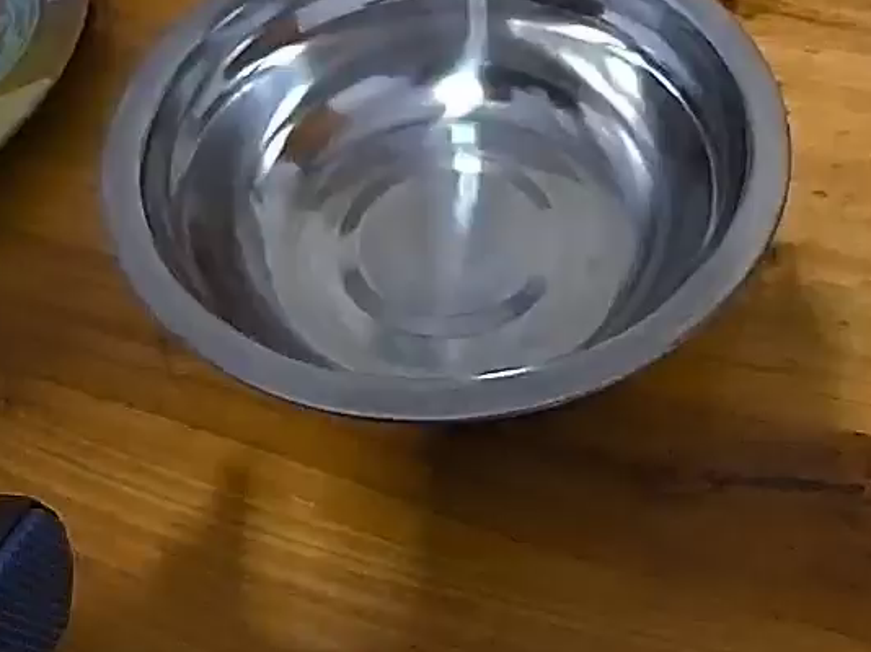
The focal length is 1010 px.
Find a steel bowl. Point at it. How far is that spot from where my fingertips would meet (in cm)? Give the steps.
Where the fingertips would meet: pixel (490, 488), depth ≈ 12.9 cm
Steel bowl: pixel (424, 170), depth ≈ 22.5 cm
Ahead = object depth - fingertip depth = 22.5 - 12.9 = 9.6 cm
Right of the fingertips ≈ -1.4 cm
Down from the fingertips ≈ -4.6 cm
Distance = sqrt(ahead^2 + right^2 + down^2) = sqrt(9.6^2 + (-1.4)^2 + (-4.6)^2) = 10.7 cm
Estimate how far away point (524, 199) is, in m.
0.218
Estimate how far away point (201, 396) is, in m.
0.194
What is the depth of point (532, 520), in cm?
17.4
